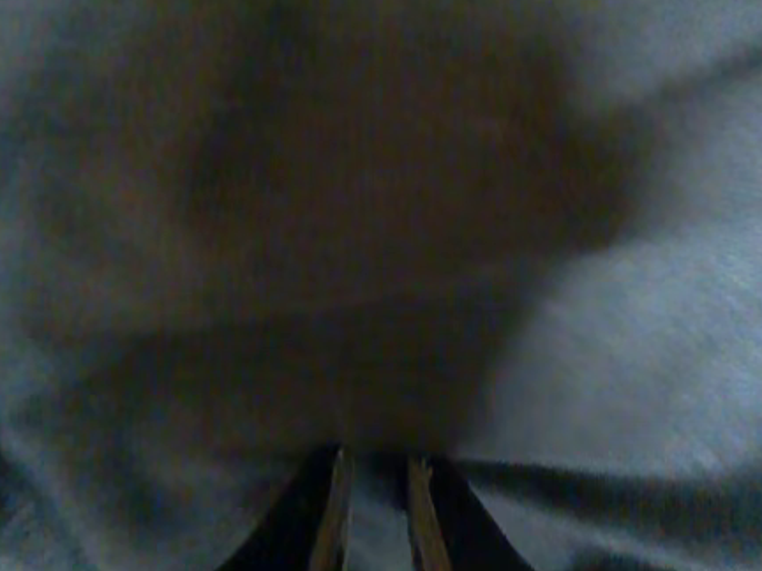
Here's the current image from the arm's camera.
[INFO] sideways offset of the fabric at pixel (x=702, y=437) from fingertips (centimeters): right: 5.3
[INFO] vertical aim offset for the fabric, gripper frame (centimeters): up: 0.6
